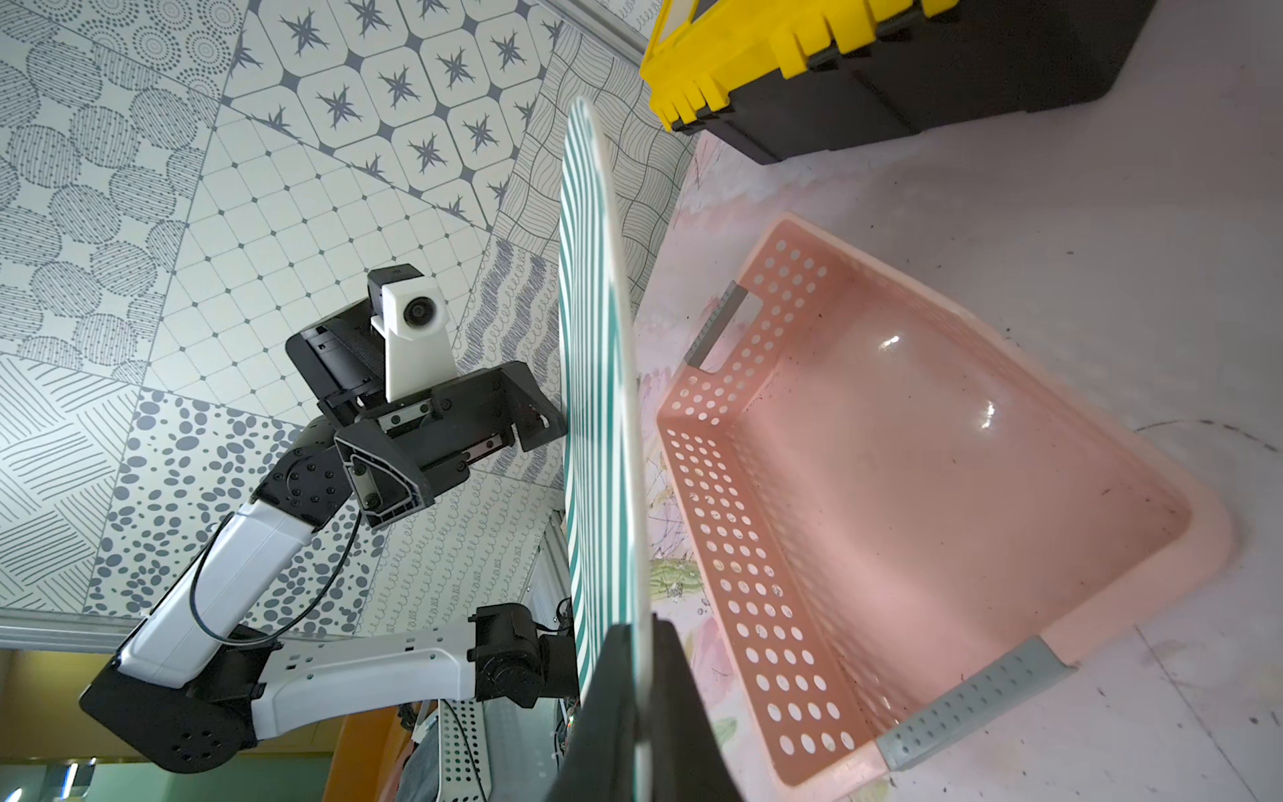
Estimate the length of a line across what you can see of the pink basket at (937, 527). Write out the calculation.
Real span ≈ 29.3 cm
Opposite edges: (747, 263), (1034, 692)
Span in the image = √((1034 − 747)² + (692 − 263)²) = 516 px
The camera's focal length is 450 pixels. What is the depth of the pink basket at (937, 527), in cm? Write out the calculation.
Distance from the camera = focal length × real span ÷ span in the image = 450 × 29.3 ÷ 516 = 25.6 cm
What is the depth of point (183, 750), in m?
0.398
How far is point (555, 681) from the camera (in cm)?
51.6
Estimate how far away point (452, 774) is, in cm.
63.3
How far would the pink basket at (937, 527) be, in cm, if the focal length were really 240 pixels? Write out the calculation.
Distance from the camera = focal length × real span ÷ span in the image = 240 × 29.3 ÷ 516 = 13.6 cm
